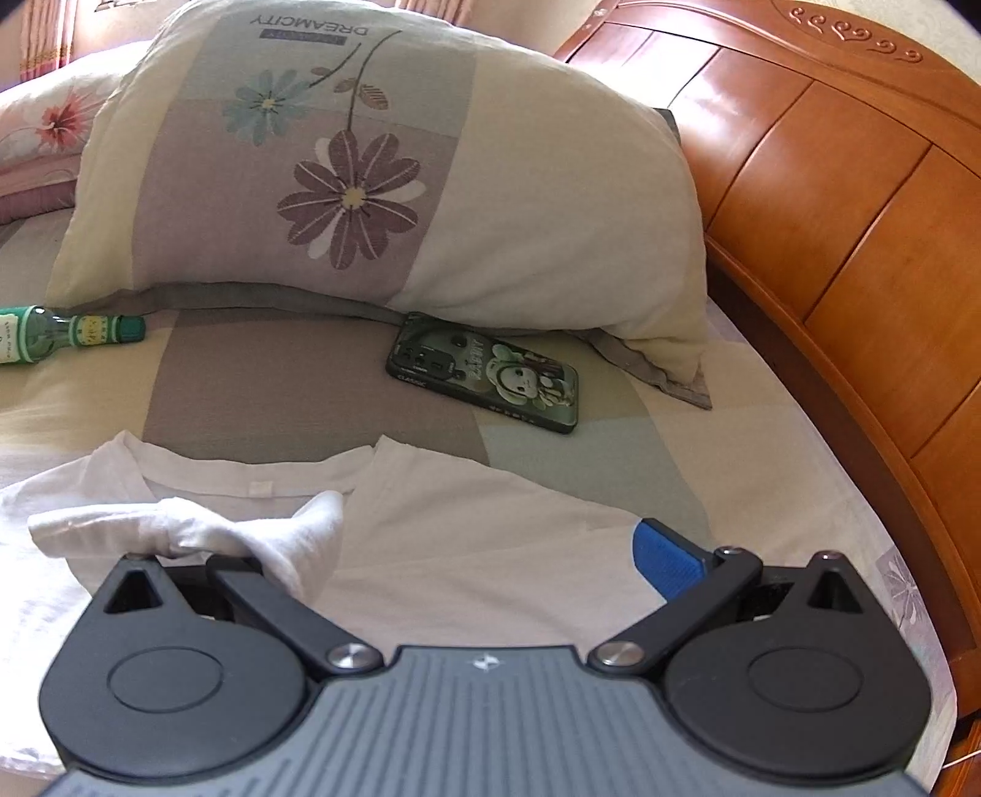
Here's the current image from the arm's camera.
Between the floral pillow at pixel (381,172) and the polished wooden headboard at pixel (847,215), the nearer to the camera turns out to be the floral pillow.
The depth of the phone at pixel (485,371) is 37 cm.
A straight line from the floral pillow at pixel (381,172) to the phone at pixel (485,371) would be 18 cm long.
